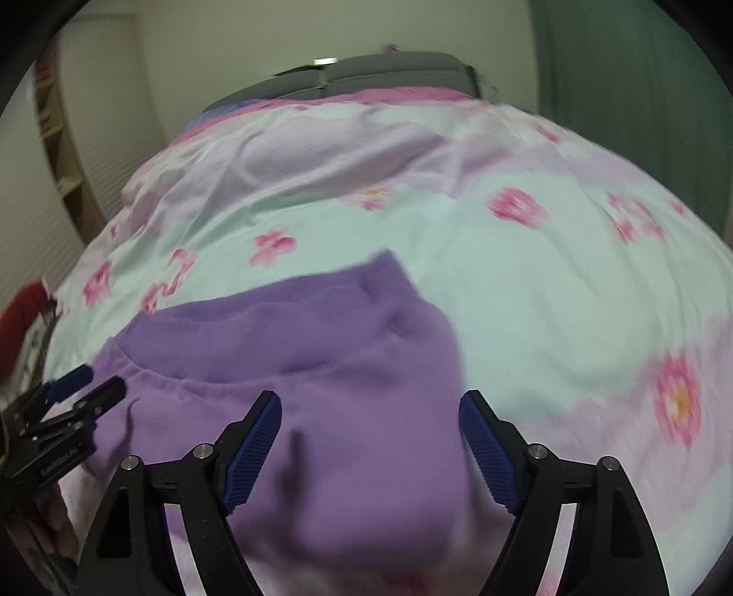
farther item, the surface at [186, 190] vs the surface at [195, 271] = surface at [186, 190]
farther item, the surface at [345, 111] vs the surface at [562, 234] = surface at [345, 111]
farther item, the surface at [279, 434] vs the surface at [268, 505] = surface at [279, 434]
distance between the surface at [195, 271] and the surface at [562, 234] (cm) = 38
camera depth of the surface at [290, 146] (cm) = 29
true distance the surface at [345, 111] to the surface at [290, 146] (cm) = 9
